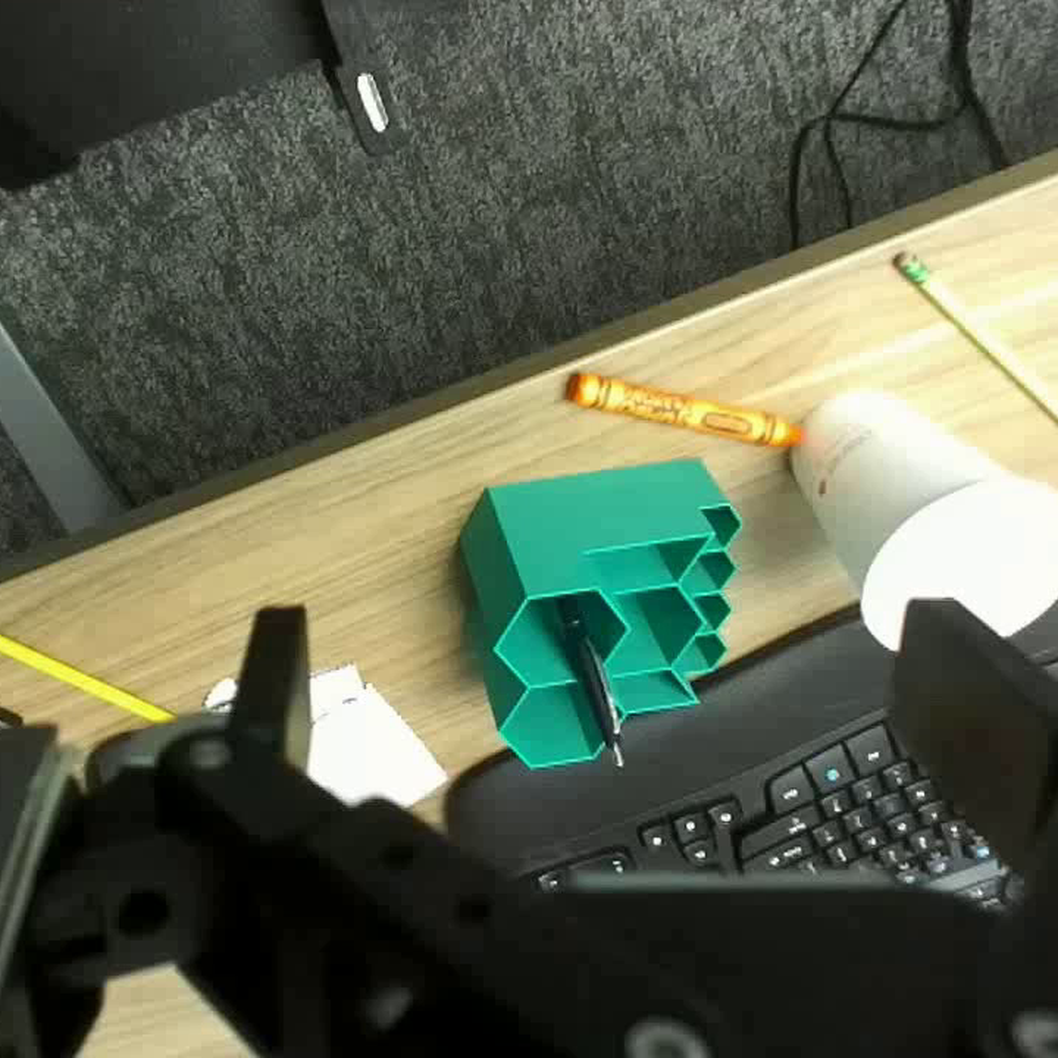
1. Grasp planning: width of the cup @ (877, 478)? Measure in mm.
89 mm
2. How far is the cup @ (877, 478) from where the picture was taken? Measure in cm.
Depth: 46.8 cm.
